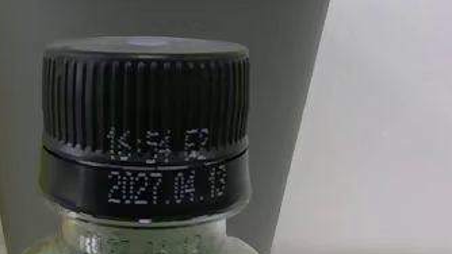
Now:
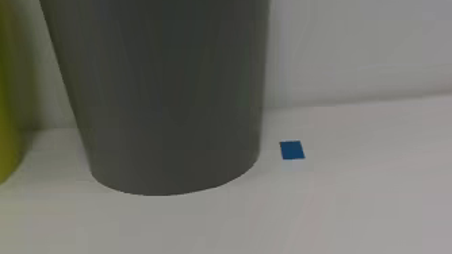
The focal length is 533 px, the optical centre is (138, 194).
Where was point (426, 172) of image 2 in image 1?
out of view
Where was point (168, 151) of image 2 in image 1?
out of view
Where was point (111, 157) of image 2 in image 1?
out of view
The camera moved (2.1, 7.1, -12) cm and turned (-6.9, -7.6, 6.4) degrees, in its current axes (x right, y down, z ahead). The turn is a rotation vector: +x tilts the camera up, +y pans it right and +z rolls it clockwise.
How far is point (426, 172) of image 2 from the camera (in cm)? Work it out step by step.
In image 1: out of view, so can't triangulate
Depth: about 41.2 cm
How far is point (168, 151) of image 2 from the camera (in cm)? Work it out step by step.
In image 1: out of view, so can't triangulate
Depth: about 41.3 cm
